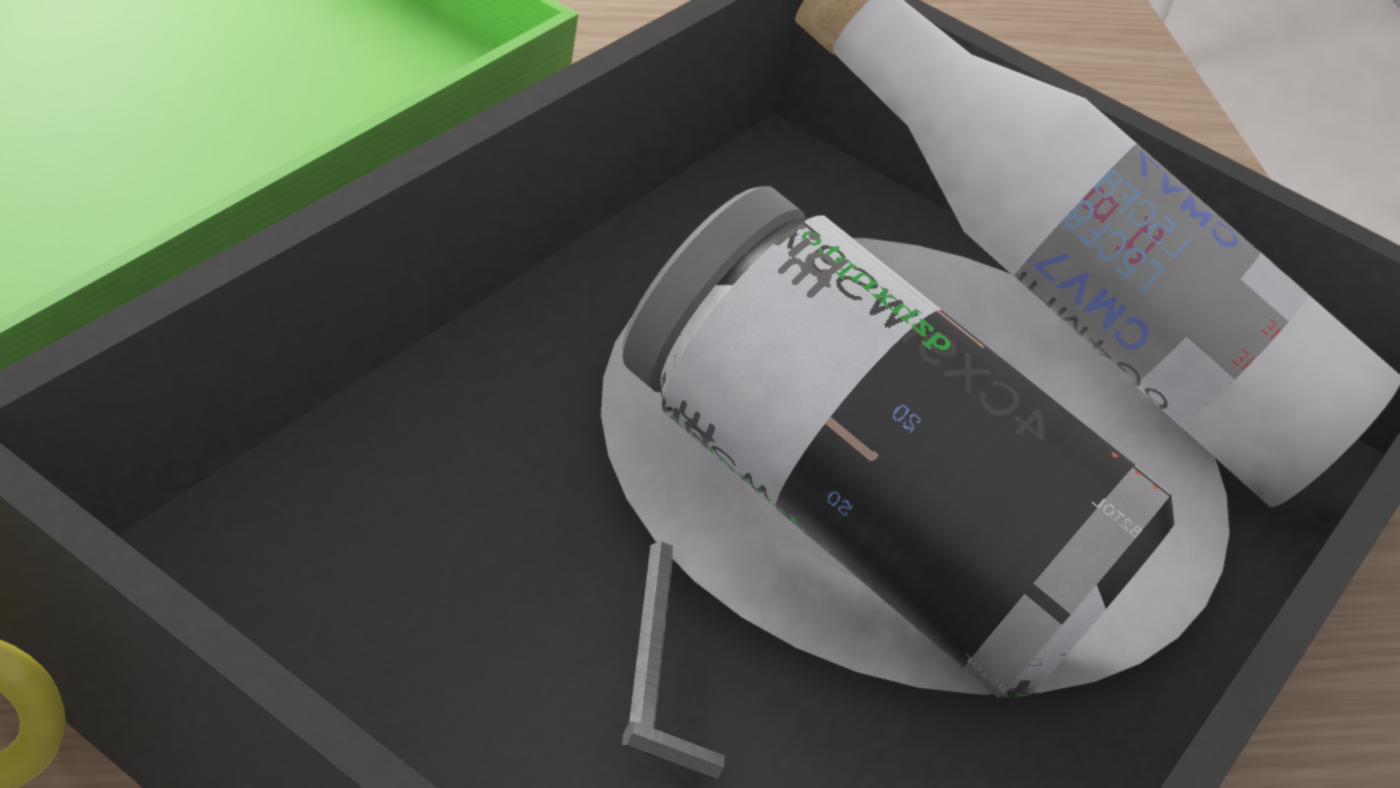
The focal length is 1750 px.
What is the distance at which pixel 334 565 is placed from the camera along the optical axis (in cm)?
51.3

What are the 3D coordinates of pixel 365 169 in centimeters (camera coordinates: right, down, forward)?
(-12.0, -8.1, 63.0)

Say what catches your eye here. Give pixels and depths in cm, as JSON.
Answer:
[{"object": "bottle", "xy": [1122, 252], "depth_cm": 56.5}, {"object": "hex key", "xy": [649, 679], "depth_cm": 47.9}]

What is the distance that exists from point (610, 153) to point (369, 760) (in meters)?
0.304

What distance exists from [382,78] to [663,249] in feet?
0.471

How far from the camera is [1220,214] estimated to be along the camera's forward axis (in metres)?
0.629

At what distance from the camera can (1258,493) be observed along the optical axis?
58.3 cm

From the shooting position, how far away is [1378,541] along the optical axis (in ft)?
1.983

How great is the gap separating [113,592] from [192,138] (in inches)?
11.33

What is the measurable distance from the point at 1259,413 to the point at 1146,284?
5.5 cm

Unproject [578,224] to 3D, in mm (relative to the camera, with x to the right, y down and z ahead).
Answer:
(-44, -62, 641)

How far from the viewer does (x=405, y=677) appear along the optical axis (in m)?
0.488

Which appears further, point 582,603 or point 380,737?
point 582,603

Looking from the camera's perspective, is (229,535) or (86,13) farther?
(86,13)

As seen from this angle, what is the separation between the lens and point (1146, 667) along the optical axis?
539mm

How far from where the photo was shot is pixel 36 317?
1.719 feet

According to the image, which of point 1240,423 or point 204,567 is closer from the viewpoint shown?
point 204,567

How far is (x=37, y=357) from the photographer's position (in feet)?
1.488
